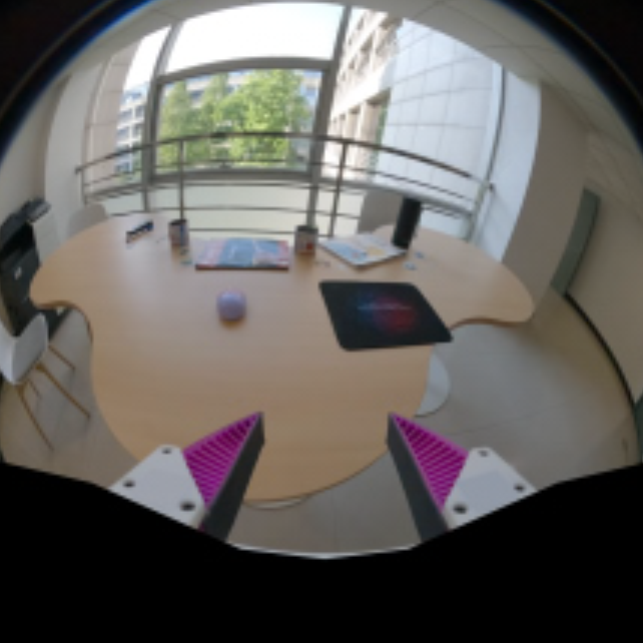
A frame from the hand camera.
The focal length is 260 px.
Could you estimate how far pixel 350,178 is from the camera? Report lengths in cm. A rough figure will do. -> 188
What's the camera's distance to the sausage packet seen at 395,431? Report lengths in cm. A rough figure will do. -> not in this picture
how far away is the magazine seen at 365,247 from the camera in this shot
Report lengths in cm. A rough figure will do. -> 90
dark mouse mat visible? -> yes
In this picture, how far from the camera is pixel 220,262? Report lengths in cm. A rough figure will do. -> 71
